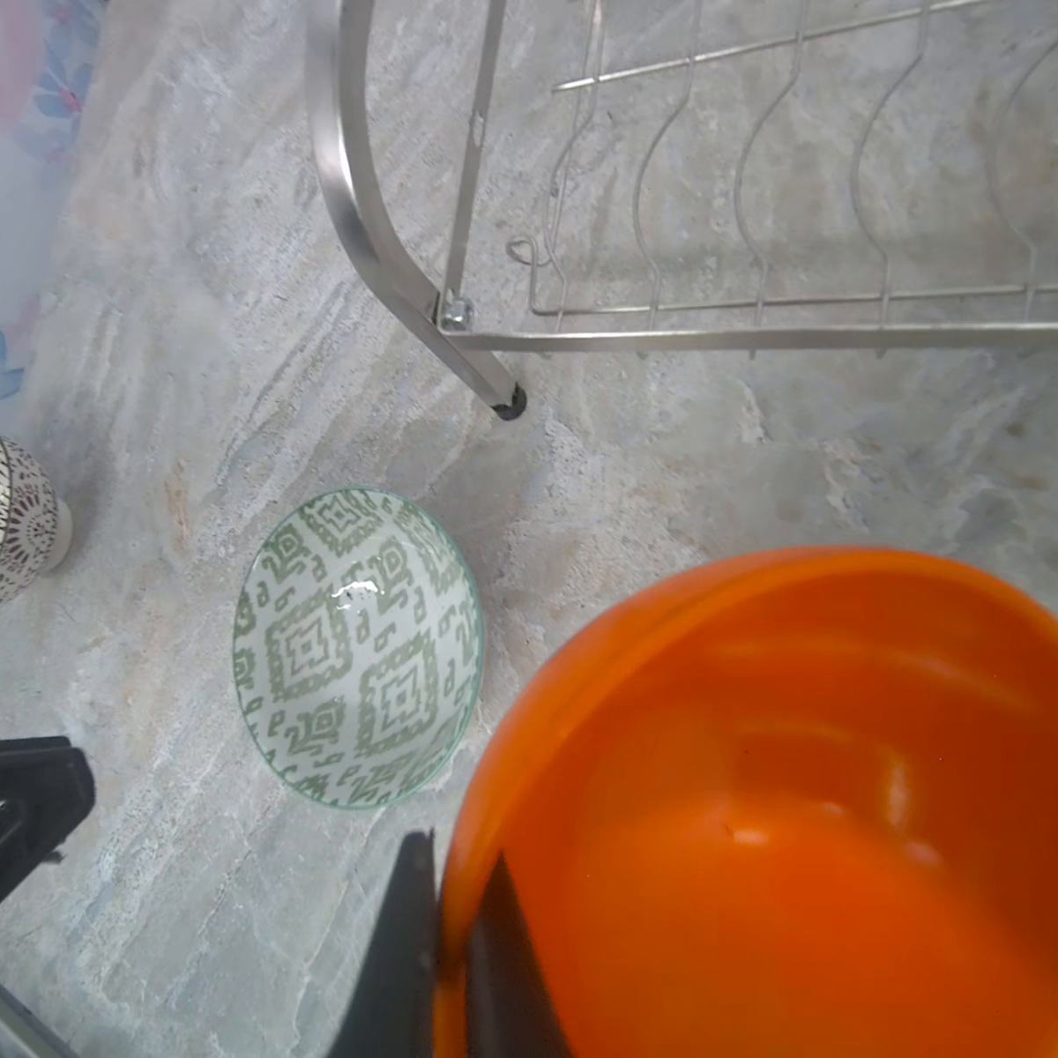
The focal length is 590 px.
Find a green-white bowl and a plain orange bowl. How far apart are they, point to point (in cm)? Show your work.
Green-white bowl: at (361, 633), depth ≈ 28.9 cm
Plain orange bowl: at (925, 806), depth ≈ 11.5 cm
Difference across the image ≈ 13.6 cm
Depth difference = 28.9 - 11.5 = 17.4 cm
Total distance = √(difference across the image² + depth difference²) = √(13.6² + 17.4²) = 22.1 cm
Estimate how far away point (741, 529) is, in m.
0.231
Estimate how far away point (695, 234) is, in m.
0.254
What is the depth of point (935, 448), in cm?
20.8
